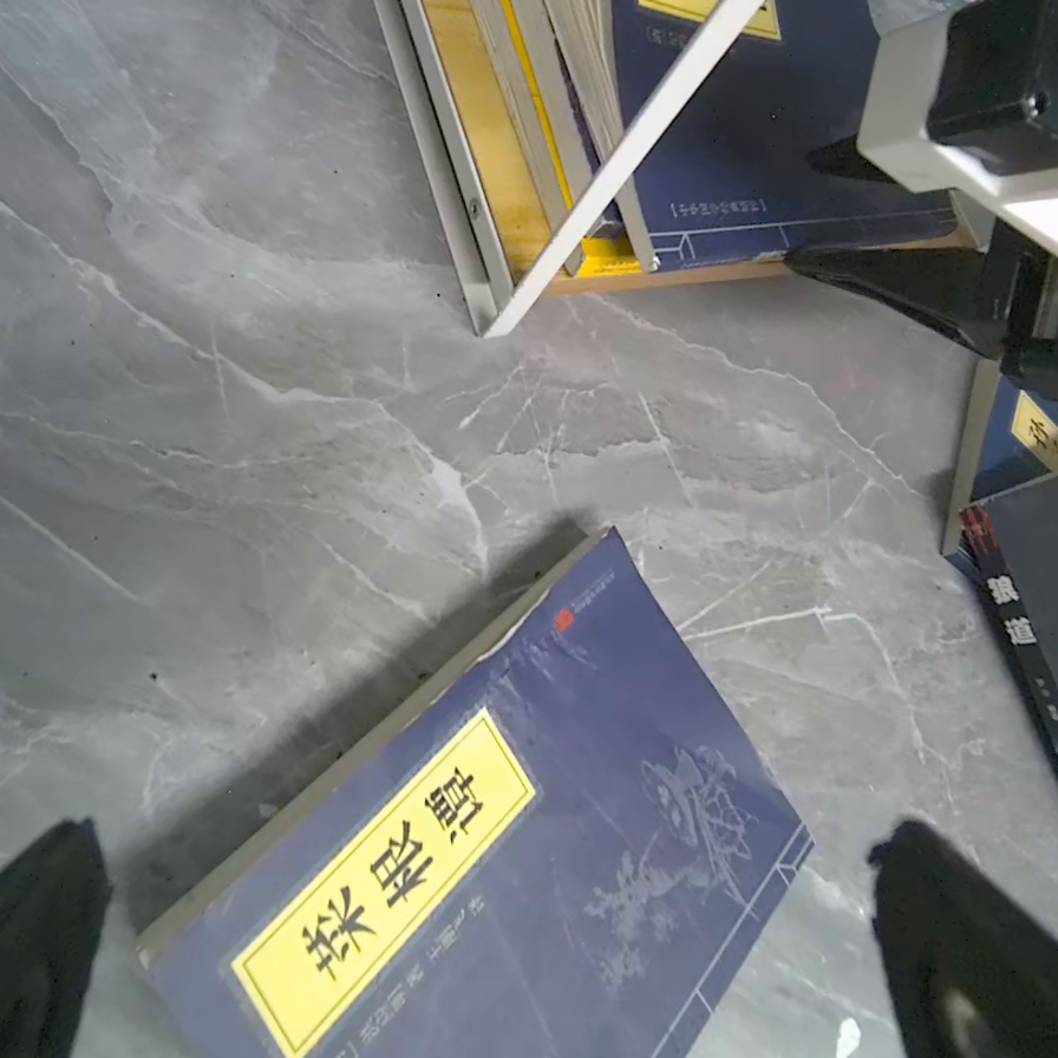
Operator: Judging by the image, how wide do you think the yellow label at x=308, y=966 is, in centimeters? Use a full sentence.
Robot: The real width of the yellow label at x=308, y=966 is roughly 3.1 centimeters.
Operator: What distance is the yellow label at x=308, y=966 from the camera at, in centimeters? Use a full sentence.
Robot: The distance from the camera to the yellow label at x=308, y=966 is 20.6 centimeters.
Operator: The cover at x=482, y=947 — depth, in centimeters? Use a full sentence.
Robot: The distance from the camera to the cover at x=482, y=947 is 23.0 centimeters.
